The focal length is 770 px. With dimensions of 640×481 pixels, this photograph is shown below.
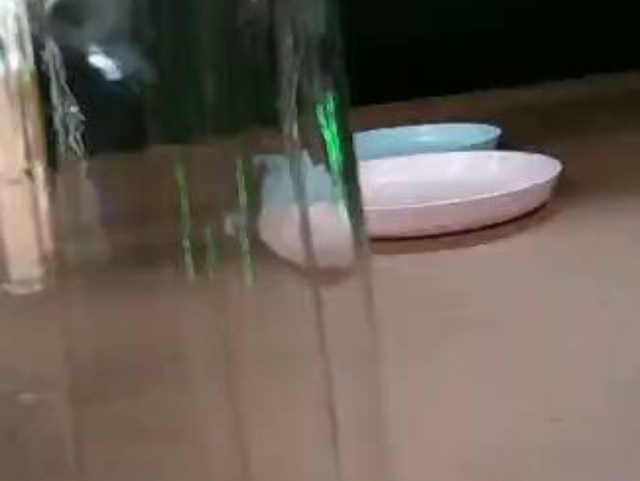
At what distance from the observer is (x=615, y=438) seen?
233mm

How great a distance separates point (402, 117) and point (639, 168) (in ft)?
1.628

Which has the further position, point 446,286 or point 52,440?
point 446,286

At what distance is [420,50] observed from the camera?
1.222m

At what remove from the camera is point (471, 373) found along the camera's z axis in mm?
284

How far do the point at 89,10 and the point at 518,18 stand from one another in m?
1.209

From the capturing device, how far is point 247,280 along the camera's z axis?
0.110 metres

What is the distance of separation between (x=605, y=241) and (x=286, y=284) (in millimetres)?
342

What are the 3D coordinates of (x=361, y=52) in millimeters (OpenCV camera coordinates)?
(60, -292, 1218)

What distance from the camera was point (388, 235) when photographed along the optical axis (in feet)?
1.532

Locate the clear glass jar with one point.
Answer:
(111,274)

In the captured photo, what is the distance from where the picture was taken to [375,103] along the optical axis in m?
1.243

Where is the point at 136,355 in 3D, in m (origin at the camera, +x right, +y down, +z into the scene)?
(-0.026, 0.016, 0.105)

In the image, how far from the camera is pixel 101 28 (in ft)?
0.314

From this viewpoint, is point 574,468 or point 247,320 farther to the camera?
point 574,468

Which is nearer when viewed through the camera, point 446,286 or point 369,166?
point 446,286

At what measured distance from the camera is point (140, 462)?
106 mm

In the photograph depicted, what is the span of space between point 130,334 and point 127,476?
0.020 meters
